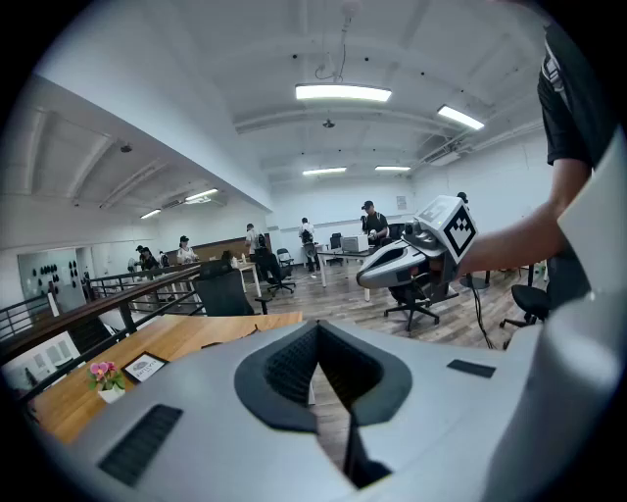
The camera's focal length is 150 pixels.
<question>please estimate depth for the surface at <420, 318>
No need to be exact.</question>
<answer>1.4 metres.</answer>
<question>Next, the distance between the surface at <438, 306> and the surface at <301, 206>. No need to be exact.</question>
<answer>4.5 metres.</answer>
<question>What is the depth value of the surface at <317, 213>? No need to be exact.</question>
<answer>4.9 metres.</answer>
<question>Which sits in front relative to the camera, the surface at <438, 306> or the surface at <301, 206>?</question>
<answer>The surface at <438, 306>.</answer>
